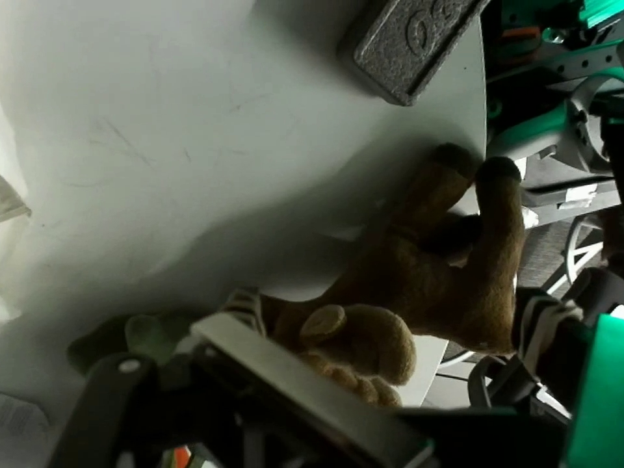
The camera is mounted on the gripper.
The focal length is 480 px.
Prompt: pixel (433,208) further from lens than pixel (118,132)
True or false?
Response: true

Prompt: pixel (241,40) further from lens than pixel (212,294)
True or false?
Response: false

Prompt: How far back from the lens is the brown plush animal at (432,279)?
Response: 11.3 inches

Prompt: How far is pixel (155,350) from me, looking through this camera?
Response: 11.1 inches

